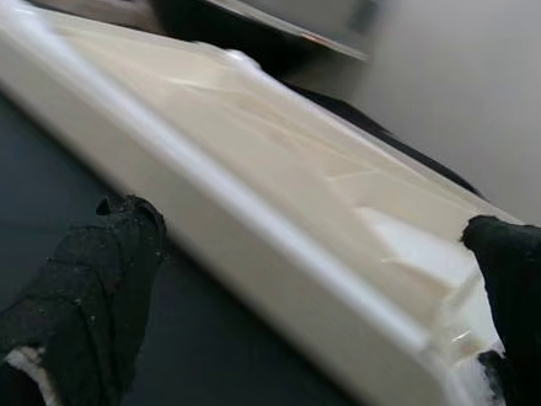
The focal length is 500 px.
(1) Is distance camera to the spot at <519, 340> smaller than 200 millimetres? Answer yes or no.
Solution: Yes.
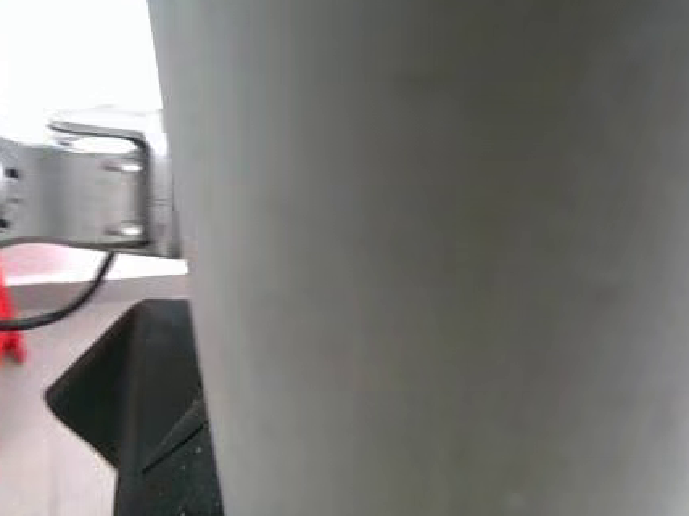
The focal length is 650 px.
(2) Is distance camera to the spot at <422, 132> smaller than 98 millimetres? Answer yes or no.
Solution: Yes.
